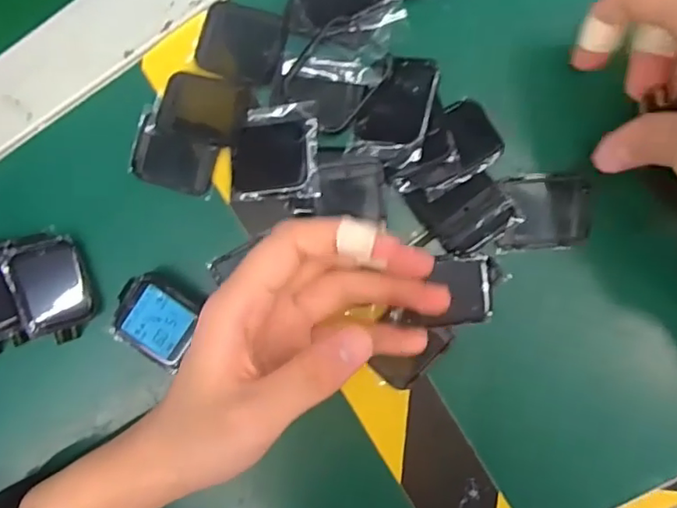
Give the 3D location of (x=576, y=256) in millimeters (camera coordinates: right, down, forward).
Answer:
(108, 3, 279)

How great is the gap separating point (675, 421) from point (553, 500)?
6.5 cm

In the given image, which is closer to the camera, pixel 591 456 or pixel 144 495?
pixel 144 495

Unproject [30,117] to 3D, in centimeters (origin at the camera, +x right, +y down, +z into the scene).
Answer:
(-15.3, -6.8, 27.5)

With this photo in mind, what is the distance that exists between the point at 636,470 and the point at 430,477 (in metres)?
0.09

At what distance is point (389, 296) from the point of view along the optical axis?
0.803 feet

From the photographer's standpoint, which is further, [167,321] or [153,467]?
[167,321]

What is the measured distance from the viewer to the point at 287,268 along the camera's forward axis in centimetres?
22.4

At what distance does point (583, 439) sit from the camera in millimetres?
281

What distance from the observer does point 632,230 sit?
276 mm

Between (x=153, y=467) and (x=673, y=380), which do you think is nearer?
(x=153, y=467)

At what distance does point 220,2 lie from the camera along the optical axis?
0.28m

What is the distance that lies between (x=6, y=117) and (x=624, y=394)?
32.6 cm

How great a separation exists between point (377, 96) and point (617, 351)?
16.3cm

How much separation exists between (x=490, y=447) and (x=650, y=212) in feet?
0.42

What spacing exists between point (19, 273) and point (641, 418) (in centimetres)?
29.7

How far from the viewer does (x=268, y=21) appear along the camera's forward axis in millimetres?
273

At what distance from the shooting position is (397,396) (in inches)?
10.82

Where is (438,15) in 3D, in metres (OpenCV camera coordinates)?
(0.043, -0.105, 0.274)

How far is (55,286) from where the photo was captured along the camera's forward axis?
0.27 metres

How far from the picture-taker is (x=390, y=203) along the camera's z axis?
0.27 metres
